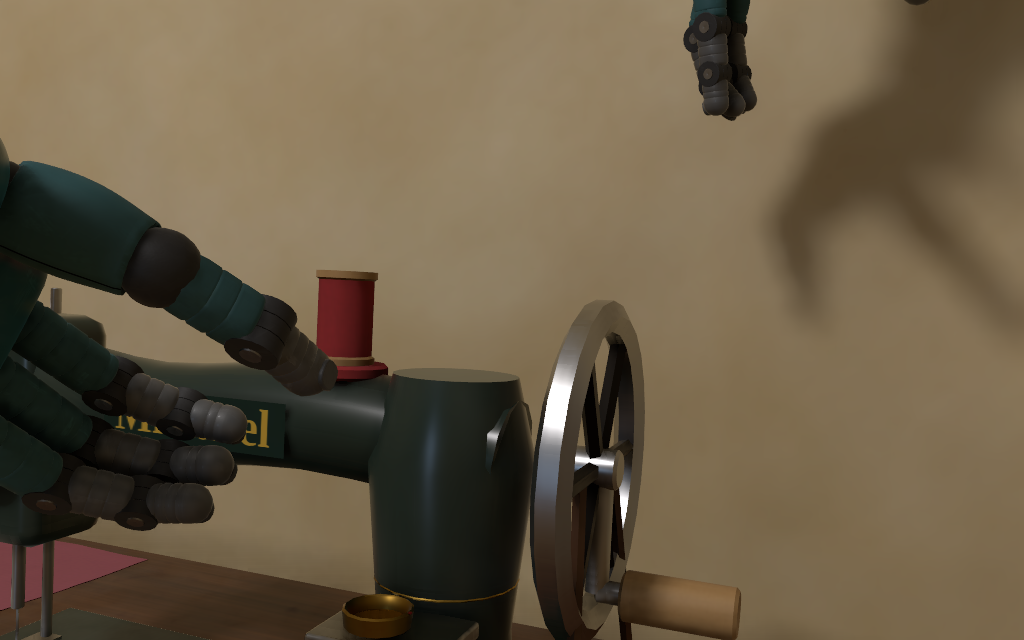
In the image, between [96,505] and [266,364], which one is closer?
[266,364]

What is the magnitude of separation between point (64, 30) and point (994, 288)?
0.848 metres

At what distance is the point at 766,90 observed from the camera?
60.9 centimetres

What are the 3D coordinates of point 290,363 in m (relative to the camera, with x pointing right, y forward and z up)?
(-0.067, 0.258, -0.013)

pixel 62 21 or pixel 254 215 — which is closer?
pixel 254 215

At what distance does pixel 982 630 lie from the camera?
1.864 feet

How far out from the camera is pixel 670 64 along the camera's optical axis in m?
0.632

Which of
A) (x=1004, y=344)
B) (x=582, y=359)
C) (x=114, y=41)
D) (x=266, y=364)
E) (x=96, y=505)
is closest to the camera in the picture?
(x=266, y=364)

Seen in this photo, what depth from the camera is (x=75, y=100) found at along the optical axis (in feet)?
2.724

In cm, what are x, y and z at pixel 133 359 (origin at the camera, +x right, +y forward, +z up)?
(-20.6, 46.2, -2.2)

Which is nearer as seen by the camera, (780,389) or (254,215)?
(780,389)

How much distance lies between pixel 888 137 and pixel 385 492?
42.7 cm

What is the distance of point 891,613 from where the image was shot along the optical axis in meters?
0.587

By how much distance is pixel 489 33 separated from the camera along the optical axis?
68.1 centimetres

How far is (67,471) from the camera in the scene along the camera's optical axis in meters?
0.277

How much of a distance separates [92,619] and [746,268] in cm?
52.1

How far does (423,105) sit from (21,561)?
0.435 meters

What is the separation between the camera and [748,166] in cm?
61.4

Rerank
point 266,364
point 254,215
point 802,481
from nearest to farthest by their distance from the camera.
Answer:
point 266,364
point 802,481
point 254,215

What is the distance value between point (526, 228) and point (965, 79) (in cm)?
32.2

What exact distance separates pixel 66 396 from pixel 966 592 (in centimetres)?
57.3

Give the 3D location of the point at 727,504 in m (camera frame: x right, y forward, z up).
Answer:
(0.158, 0.624, -0.136)

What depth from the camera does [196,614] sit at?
617 mm
